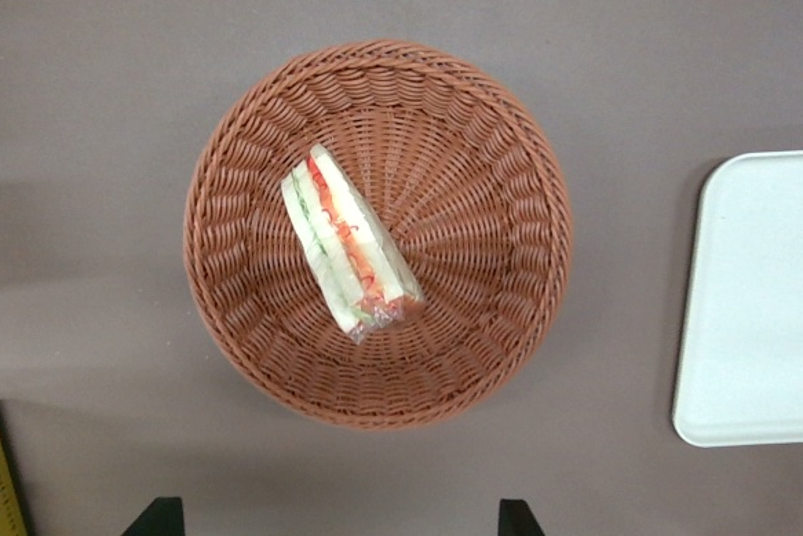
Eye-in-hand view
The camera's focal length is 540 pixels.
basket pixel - [492, 343]
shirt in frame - no
